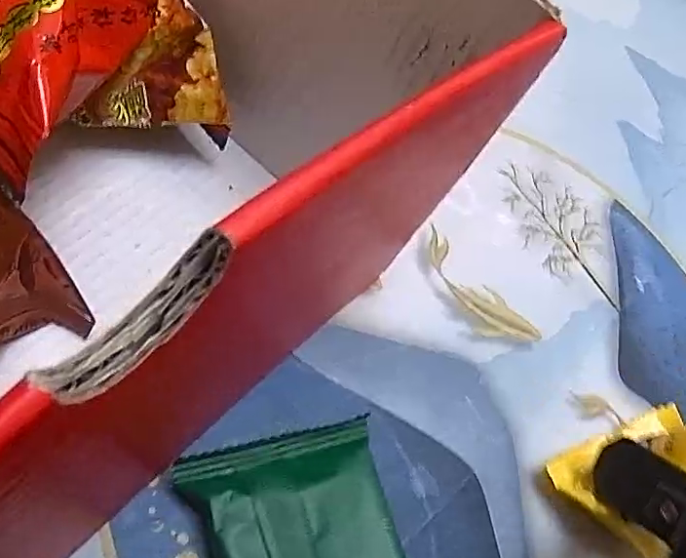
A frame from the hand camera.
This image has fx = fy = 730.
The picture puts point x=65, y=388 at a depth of 0.076 m.
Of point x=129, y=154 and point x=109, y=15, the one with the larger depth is point x=129, y=154.
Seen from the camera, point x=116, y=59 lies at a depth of 0.168 m.
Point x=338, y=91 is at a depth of 0.186 m.
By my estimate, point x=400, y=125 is 0.103 m from the camera.
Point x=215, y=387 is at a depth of 0.143 m.
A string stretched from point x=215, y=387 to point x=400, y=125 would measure 0.068 m.
